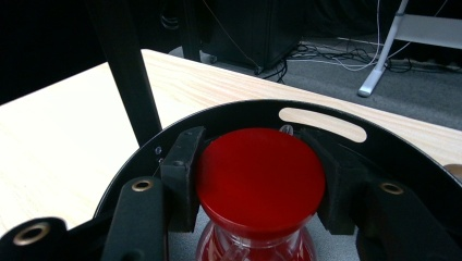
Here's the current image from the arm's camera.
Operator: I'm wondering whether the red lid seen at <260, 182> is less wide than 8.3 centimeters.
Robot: Yes
